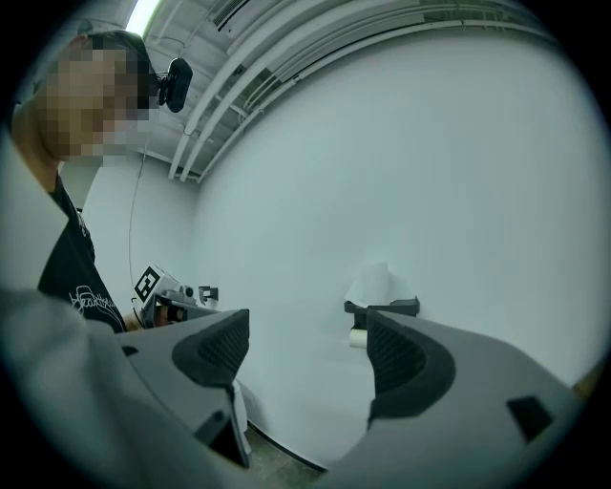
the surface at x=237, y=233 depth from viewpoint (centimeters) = 84.9
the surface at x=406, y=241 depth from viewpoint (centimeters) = 34.0
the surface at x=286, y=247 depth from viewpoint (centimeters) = 58.5
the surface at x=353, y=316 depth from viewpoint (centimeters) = 38.7
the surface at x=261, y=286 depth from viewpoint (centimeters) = 63.9
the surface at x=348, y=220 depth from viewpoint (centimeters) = 44.8
